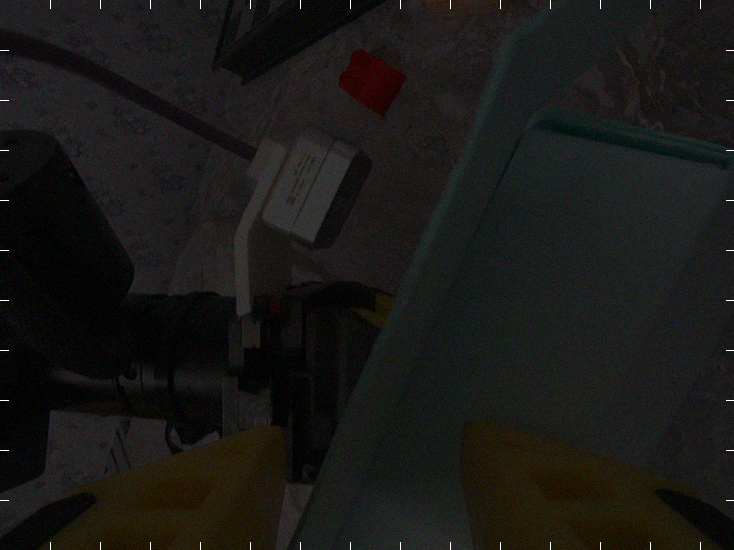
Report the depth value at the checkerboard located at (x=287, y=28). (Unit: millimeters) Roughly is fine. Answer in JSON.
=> {"value_mm": 432}
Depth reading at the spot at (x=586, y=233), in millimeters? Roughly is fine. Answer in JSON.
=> {"value_mm": 90}
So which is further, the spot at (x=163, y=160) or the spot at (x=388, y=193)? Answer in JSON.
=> {"value": "spot at (x=163, y=160)"}
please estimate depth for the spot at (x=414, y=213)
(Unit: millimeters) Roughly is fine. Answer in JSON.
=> {"value_mm": 280}
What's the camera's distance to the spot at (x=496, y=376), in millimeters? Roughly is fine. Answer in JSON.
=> {"value_mm": 95}
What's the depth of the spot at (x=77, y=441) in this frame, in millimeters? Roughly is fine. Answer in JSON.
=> {"value_mm": 632}
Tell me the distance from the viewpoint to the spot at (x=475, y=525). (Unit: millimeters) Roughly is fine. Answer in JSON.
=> {"value_mm": 84}
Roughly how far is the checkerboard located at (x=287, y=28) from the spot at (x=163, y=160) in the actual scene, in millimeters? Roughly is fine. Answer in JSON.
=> {"value_mm": 283}
